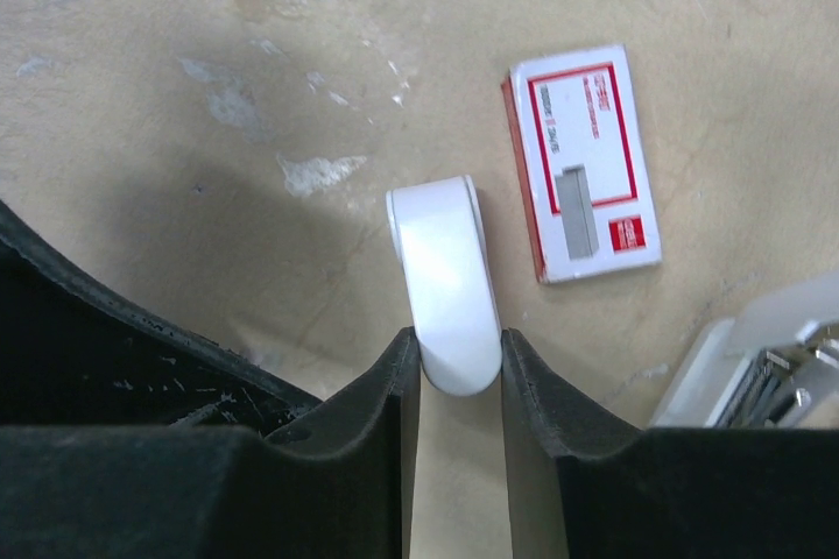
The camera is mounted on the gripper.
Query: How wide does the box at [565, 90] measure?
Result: ~38 mm
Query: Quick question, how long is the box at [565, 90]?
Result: ~68 mm
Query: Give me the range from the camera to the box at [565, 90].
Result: ~155 mm
